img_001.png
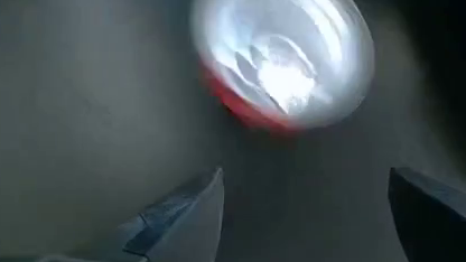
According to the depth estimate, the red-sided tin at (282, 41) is 185 mm from the camera.
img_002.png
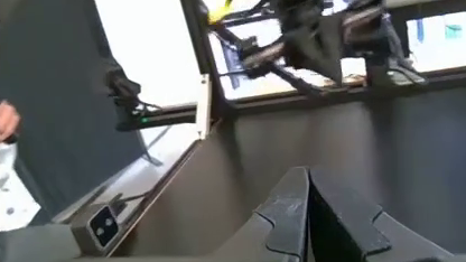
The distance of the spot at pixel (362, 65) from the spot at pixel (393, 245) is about 758 mm.
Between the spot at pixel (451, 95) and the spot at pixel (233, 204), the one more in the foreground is the spot at pixel (233, 204).
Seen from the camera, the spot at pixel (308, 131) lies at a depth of 651 mm.
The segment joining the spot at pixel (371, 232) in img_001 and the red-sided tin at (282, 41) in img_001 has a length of 123 mm.
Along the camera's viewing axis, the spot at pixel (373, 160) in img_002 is 504 mm out.
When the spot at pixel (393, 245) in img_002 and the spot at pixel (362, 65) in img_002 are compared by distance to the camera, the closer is the spot at pixel (393, 245) in img_002.
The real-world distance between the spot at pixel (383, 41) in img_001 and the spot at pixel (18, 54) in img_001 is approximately 212 mm.
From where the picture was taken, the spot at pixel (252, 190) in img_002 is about 522 mm away.
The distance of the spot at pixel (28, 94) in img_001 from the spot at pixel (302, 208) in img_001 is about 155 mm.
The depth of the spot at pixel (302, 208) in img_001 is 205 mm.
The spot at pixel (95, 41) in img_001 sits 204 mm from the camera.
